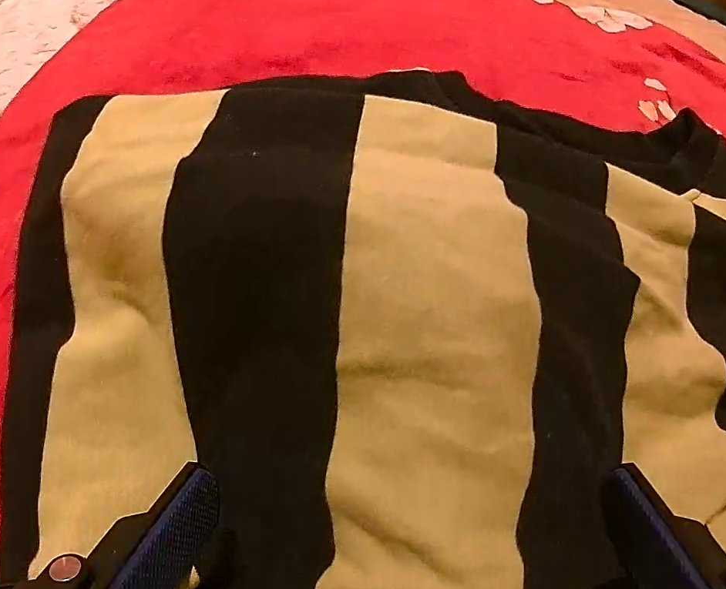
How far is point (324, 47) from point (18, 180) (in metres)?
0.159

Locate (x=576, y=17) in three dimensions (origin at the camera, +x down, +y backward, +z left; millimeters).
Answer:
(-218, -293, -155)

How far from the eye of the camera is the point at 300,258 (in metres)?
0.100

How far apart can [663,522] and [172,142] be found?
14.8 centimetres

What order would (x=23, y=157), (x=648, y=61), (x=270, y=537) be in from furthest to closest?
(x=648, y=61), (x=23, y=157), (x=270, y=537)

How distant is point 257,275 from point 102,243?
0.048 meters

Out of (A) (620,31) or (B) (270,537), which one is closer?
(B) (270,537)

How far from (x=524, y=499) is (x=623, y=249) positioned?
0.259 feet

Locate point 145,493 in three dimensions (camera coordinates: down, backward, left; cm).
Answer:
(4.3, -9.2, 5.0)

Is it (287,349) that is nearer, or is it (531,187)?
(287,349)

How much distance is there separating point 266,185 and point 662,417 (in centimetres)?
12.0

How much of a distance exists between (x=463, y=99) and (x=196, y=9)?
0.182 metres

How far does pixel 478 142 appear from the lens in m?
0.135

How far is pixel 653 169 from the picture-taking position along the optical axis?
188 millimetres

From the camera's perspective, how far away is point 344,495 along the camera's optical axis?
9.3cm

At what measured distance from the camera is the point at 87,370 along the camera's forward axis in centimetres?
10.4

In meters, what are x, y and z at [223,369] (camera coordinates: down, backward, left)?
(0.016, -0.103, 0.031)

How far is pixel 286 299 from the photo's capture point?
0.329 ft

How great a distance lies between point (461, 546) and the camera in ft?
0.290

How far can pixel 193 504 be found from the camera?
8.6 cm

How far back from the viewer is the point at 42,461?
9.2 cm

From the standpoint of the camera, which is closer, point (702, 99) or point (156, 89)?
point (156, 89)

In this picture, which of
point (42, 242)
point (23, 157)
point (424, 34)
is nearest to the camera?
point (42, 242)
